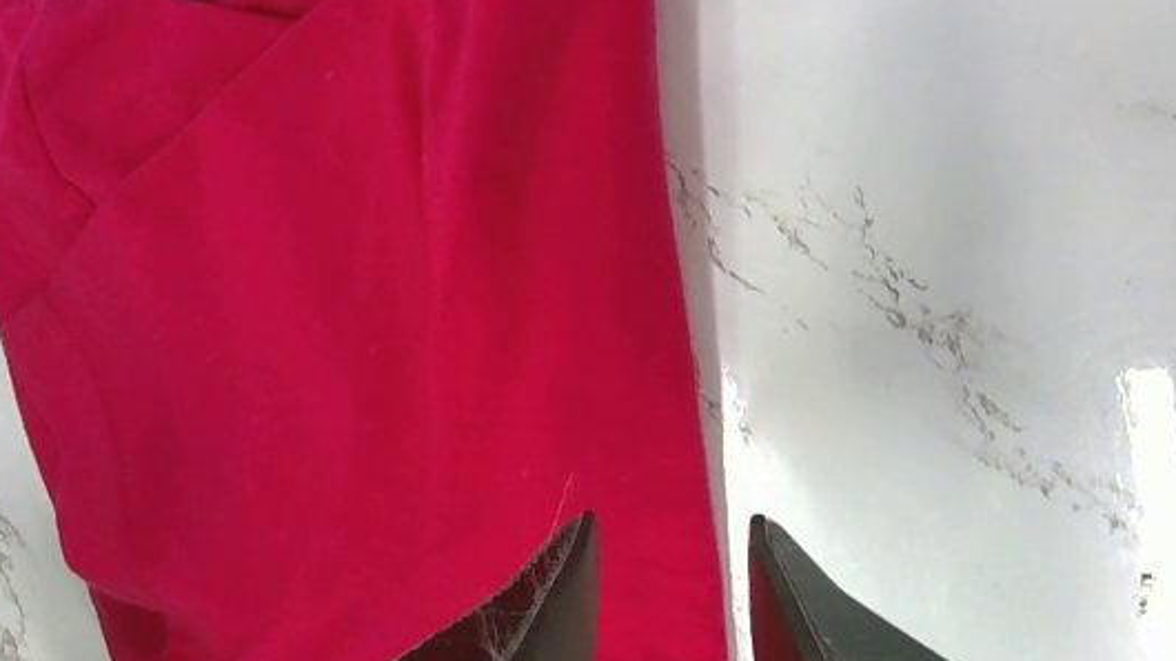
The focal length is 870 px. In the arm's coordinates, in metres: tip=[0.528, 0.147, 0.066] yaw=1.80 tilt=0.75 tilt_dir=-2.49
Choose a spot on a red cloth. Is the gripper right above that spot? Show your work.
Red cloth: pixel (327, 251)
Spot straight below the gripper: (747, 476)
Gap right in the image ≈ -0.100 m
Gap up in the image ≈ 0.049 m
Image right, in the arm's axes = (cos(yaw), sin(yaw)) = (cos(1.80), sin(1.80)) = (-0.227, 0.974)
Image up, in the arm's axes = (-sin(yaw), cos(yaw)) = (-0.974, -0.227)
Move = gap right * image right + gap up * image up = -0.100 * (-0.227, 0.974) + 0.049 * (-0.974, -0.227) = (-0.025, -0.109) m
Goal = tip + move = (0.528, 0.147) + (-0.025, -0.109) = (0.503, 0.038) m
Distance to move = sqrt((-0.025)^2 + (-0.109)^2) = 0.112 m
Lined up (within 0.02 m)? 0.112 >= 0.02, so no
